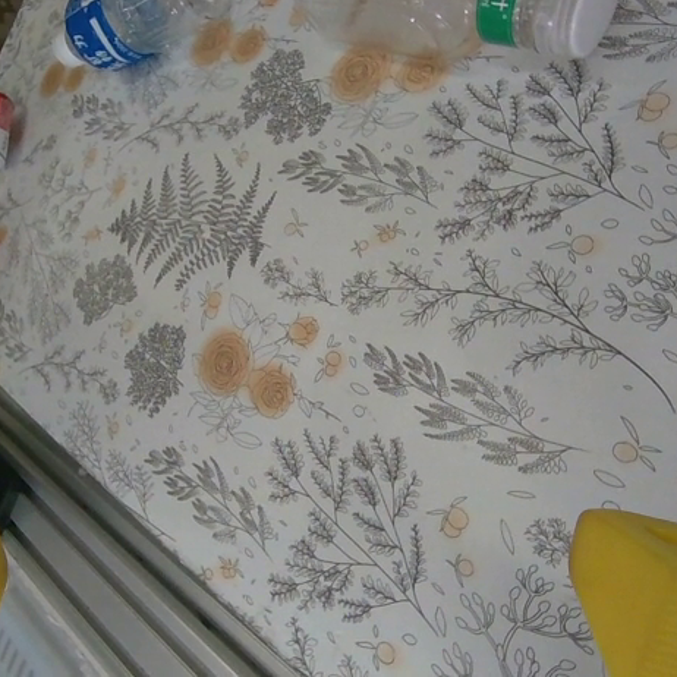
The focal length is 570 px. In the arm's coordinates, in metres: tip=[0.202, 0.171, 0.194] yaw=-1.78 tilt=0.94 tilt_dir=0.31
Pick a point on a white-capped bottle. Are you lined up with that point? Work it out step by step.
White-capped bottle: at (405, 13)
Spot straight below the gripper: (527, 528)
Offset right in the picture ≈ -0.011 m
Offset up in the picture ≈ 0.238 m
Picture right, in the arm's axes = (cos(yaw), sin(yaw)) = (cos(-1.78), sin(-1.78)) = (-0.208, -0.978)
Picture up, in the arm's axes = (-sin(yaw), cos(yaw)) = (0.978, -0.208)
Move = offset right × picture right + offset up × picture up = -0.011 × (-0.208, -0.978) + 0.238 × (0.978, -0.208) = (0.235, -0.039) m
Goal = tip + move = (0.202, 0.171) + (0.235, -0.039) = (0.437, 0.132) m
Length of the move = √(0.235² + (-0.039)²) = 0.238 m
Lined up (within 0.02 m)? 0.238 ≥ 0.02, so no
